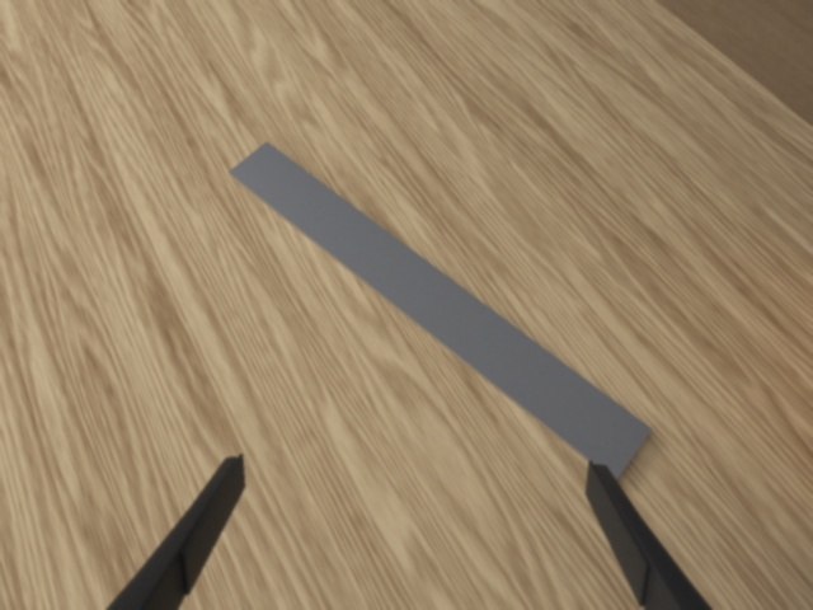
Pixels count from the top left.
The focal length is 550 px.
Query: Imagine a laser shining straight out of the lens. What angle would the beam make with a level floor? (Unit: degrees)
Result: 65°
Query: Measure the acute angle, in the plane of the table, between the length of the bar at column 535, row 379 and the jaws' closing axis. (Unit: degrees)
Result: 40°
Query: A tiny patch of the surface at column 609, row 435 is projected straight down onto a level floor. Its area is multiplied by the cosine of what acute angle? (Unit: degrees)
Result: 0°
